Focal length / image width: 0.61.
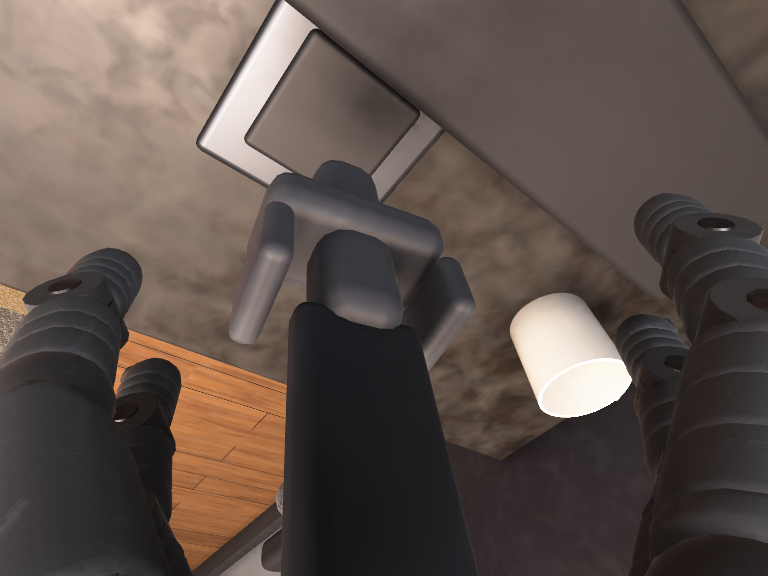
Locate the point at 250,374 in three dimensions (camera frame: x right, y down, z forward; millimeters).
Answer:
(-459, 297, 1627)

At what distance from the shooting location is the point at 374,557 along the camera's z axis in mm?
113

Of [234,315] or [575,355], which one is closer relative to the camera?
[234,315]

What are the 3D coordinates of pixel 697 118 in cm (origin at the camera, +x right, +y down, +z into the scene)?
(22.7, -12.3, 34.3)

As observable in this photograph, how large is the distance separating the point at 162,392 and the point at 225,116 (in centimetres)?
23.5

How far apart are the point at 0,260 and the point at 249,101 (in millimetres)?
240

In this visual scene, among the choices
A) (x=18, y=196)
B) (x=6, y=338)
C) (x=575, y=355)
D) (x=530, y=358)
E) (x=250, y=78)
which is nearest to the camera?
(x=250, y=78)

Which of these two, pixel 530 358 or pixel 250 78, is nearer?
pixel 250 78

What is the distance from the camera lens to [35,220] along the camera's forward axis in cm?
35.0

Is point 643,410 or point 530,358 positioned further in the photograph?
point 530,358

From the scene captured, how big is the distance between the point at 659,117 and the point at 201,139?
12.66 inches

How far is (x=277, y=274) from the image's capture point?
16.2 centimetres

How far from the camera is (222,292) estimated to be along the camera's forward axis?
417 mm

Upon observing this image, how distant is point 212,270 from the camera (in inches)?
15.74

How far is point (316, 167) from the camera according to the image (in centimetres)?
34.1

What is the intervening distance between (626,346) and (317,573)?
100mm

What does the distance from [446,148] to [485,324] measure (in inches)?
8.03

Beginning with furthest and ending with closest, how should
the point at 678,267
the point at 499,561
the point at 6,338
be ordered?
the point at 6,338 → the point at 499,561 → the point at 678,267

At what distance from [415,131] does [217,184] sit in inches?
5.90

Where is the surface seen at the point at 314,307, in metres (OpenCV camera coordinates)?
(-0.025, 0.007, 0.168)

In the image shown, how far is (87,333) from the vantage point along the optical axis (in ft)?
0.290

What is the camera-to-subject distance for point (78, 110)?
304 mm

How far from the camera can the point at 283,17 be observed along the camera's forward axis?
0.280m
